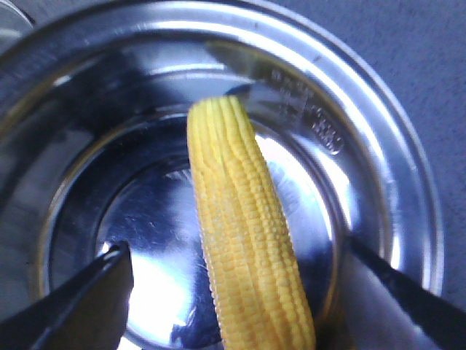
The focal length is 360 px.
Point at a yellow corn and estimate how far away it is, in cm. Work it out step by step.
Pixel: (243, 233)
Opposite edges: (201, 237), (285, 218)
Apparent size = sqrt((285 - 201)^2 + (237 - 218)^2) = 86 px
Physical size: about 4.6 cm
Distance from the camera = focal length * physical size / apparent size = 360 * 4.6 / 86 = 19.3 cm
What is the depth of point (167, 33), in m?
0.208
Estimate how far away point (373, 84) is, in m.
0.169
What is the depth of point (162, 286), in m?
0.235
